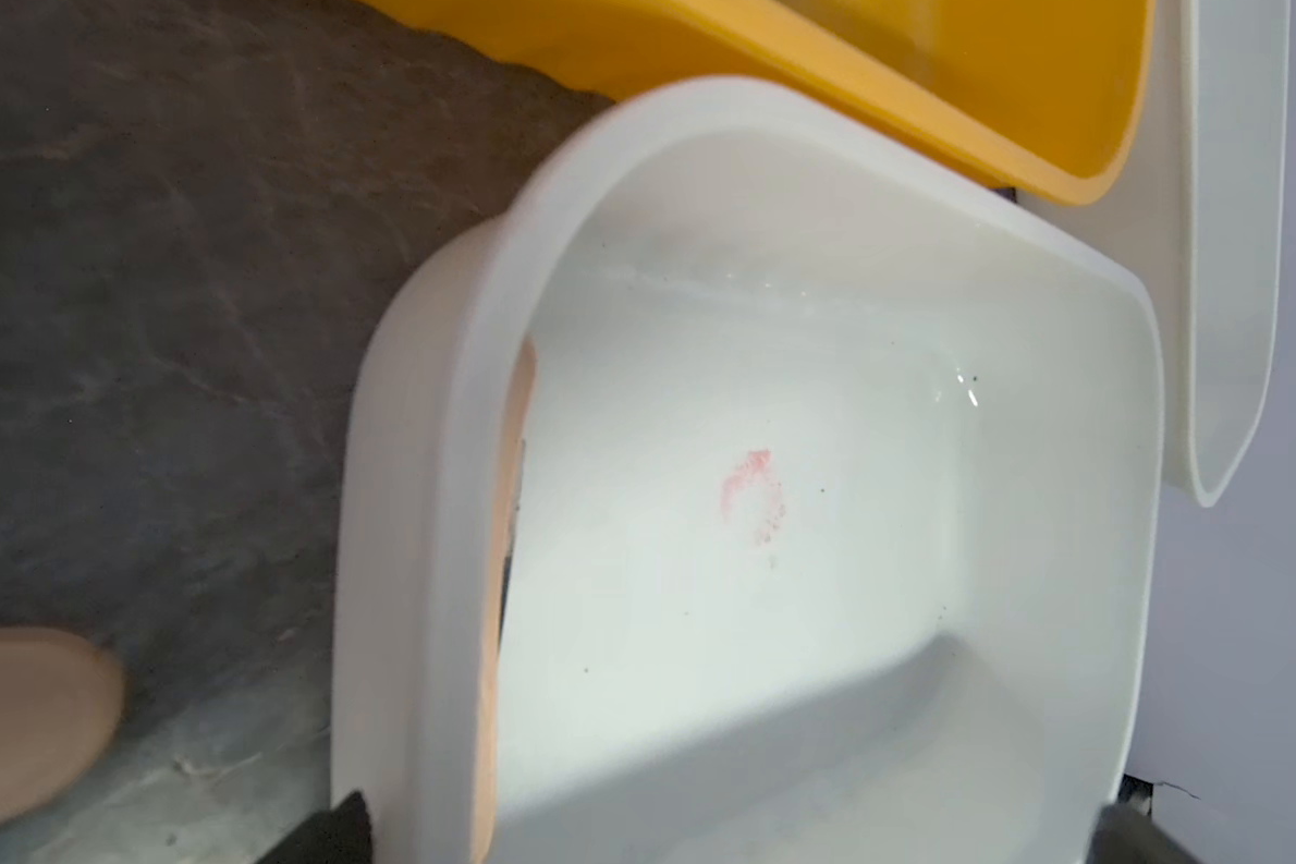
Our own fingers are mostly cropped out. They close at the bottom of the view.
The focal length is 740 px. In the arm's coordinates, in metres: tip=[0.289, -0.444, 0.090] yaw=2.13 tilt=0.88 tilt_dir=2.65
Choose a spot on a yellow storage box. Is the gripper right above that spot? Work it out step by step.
Yellow storage box: pixel (961, 21)
Spot straight below the gripper: (454, 698)
Error right in the image ≈ 0.151 m
Error up in the image ≈ 0.156 m
Image right, in the arm's axes = (cos(yaw), sin(yaw)) = (cos(2.13), sin(2.13)) = (-0.531, 0.848)
Image up, in the arm's axes = (-sin(yaw), cos(yaw)) = (-0.848, -0.531)
Move = error right · image right + error up · image up = 0.151 · (-0.531, 0.848) + 0.156 · (-0.848, -0.531) = (-0.212, 0.045) m
Goal = tip + move = (0.289, -0.444) + (-0.212, 0.045) = (0.077, -0.399) m
Distance to move = √((-0.212)² + 0.045²) = 0.217 m
Lined up (within 0.02 m)? 0.217 ≥ 0.02, so no
